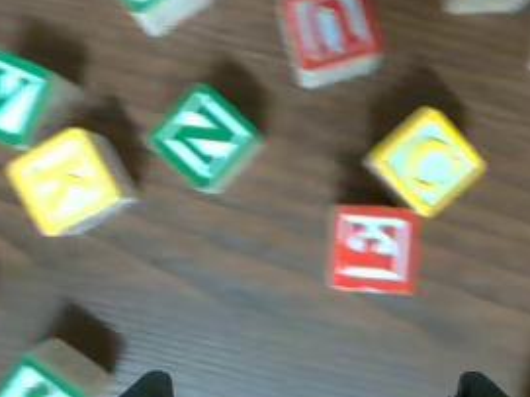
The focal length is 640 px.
Tell me the width of the red-edged block at (x=374, y=229) in the real world. Give it in mm. Just the number. Answer: 31
